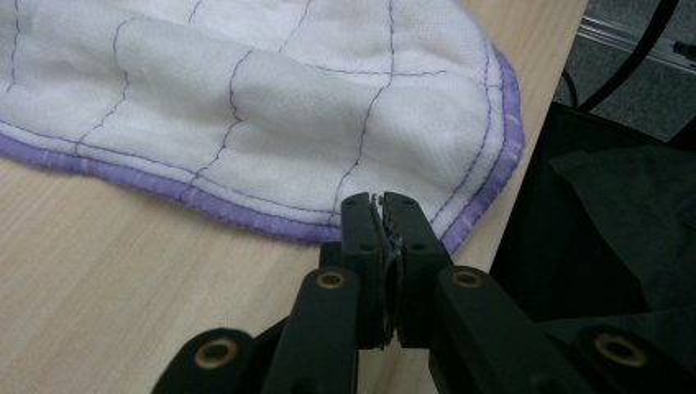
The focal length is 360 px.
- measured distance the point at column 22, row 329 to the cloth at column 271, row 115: 95mm
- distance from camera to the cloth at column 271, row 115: 122mm
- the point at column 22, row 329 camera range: 99mm
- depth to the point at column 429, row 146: 115mm
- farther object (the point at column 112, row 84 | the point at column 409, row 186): the point at column 112, row 84
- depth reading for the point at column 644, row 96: 919mm
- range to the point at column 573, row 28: 149mm
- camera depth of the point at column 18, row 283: 104mm
